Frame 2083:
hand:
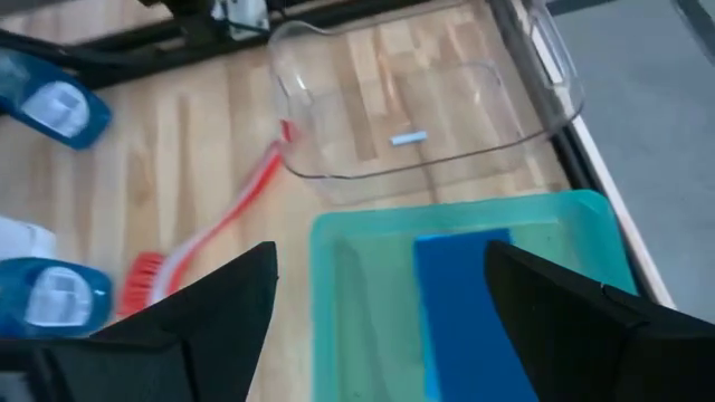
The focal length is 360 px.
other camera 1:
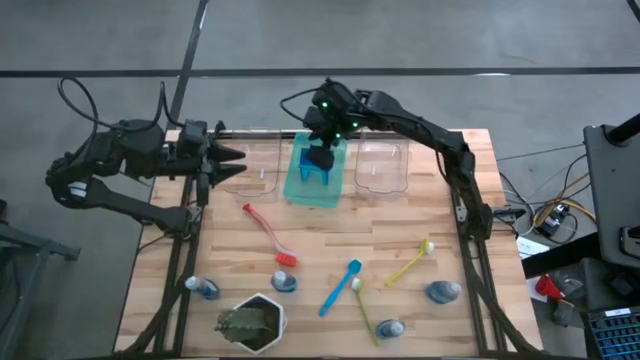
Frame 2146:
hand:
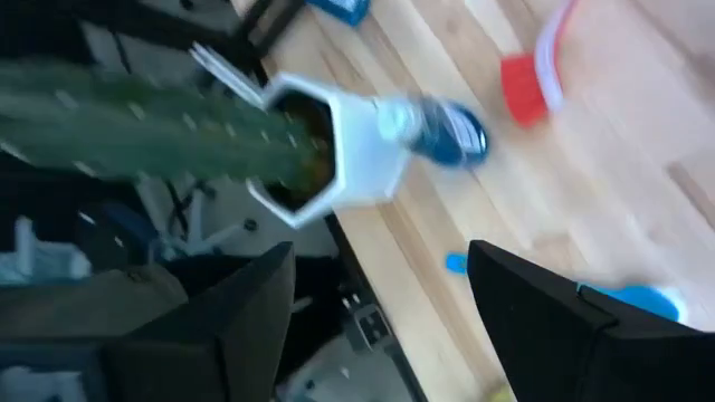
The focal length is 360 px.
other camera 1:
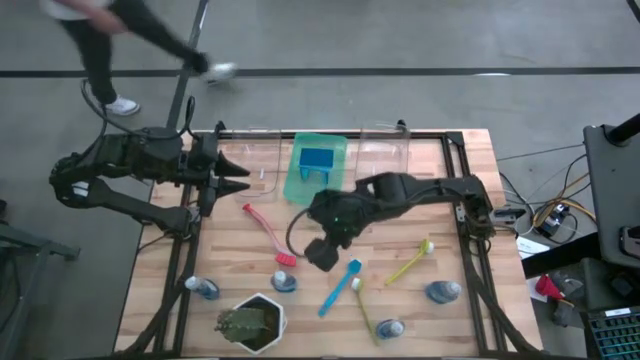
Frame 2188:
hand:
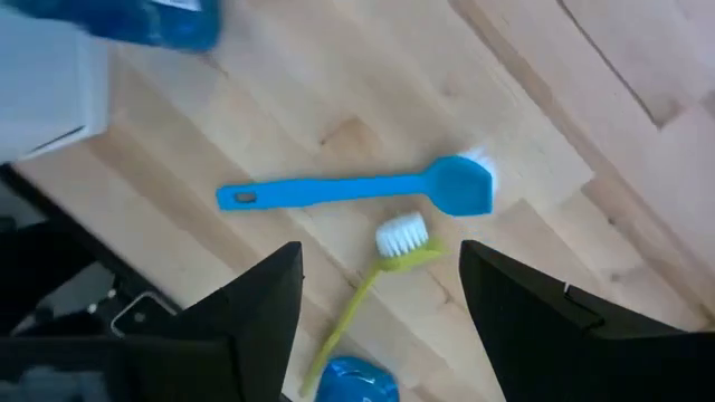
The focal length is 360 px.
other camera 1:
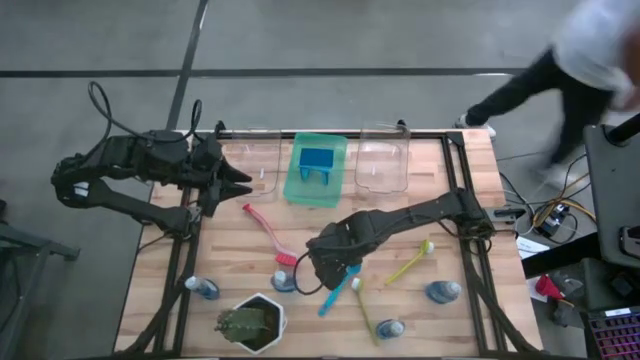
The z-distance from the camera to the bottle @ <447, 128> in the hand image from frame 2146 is 28.8 centimetres.
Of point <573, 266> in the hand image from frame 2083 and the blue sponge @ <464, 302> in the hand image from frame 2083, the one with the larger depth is point <573, 266> in the hand image from frame 2083.
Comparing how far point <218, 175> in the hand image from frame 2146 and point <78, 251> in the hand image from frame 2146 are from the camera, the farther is point <78, 251> in the hand image from frame 2146.
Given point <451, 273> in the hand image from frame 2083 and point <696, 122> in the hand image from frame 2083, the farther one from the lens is point <696, 122> in the hand image from frame 2083.
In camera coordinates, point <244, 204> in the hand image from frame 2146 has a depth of 185.9 centimetres.
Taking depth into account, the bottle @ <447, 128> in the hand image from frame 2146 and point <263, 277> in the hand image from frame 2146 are 23.9 centimetres apart.
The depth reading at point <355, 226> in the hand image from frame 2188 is 27.3 centimetres.
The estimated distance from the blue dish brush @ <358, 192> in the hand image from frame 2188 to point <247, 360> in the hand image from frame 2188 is 19.4 centimetres.
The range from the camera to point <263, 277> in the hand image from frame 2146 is 8.0 centimetres.
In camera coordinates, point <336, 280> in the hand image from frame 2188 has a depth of 29.0 centimetres.
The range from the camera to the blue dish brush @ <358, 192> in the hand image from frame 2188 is 25.3 centimetres.
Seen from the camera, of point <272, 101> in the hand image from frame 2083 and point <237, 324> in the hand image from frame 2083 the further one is point <272, 101> in the hand image from frame 2083.
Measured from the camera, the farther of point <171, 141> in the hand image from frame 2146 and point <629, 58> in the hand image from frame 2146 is point <629, 58> in the hand image from frame 2146.
